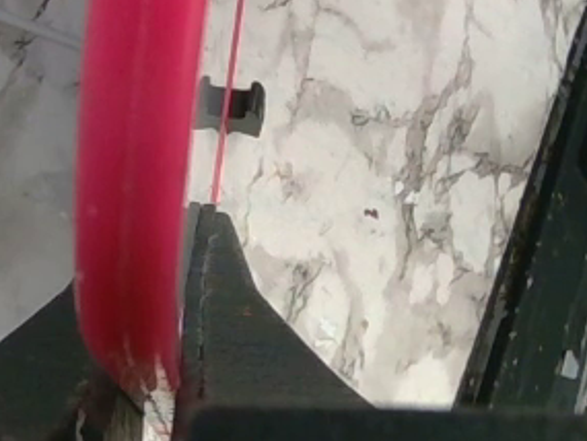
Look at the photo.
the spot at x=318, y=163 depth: 42.0cm
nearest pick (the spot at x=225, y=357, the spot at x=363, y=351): The spot at x=225, y=357
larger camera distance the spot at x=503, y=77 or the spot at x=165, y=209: The spot at x=503, y=77
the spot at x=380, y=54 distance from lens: 46.2cm
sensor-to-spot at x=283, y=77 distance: 41.2cm
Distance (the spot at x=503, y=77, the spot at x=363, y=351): 20.7cm
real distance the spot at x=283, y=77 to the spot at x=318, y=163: 4.4cm
